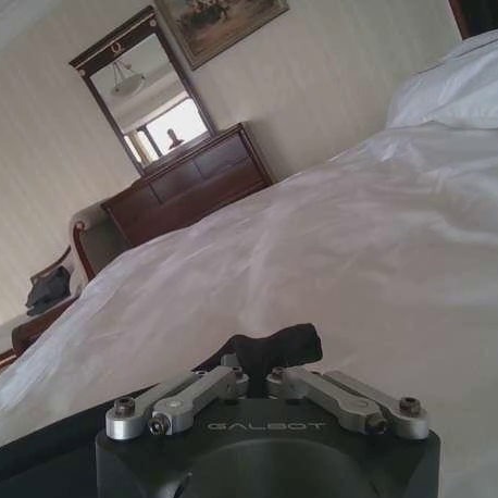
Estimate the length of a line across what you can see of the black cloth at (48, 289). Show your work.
Actual span ≈ 39.5 cm
Endpoints: (26, 304), (70, 277)
Apparent span = sqrt((70 - 26)^2 + (304 - 277)^2) = 52 px
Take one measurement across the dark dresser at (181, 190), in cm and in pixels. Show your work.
Actual span ≈ 111.2 cm
Endpoints: (115, 224), (256, 153)
Apparent span = sqrt((256 - 115)^2 + (224 - 153)^2) = 158 px
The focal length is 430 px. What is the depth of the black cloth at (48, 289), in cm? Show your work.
Depth = focal length * actual span / apparent span = 430 * 39.5 / 52 = 326.6 cm
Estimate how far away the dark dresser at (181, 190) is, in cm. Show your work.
Depth = focal length * actual span / apparent span = 430 * 111.2 / 158 = 302.6 cm
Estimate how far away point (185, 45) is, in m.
3.039
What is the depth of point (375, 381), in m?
0.308
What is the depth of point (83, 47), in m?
3.127
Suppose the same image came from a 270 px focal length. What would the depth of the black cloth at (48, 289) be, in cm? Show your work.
Depth = focal length * actual span / apparent span = 270 * 39.5 / 52 = 205.1 cm
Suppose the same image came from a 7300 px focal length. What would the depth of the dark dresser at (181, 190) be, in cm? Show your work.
Depth = focal length * actual span / apparent span = 7300 * 111.2 / 158 = 5137.7 cm
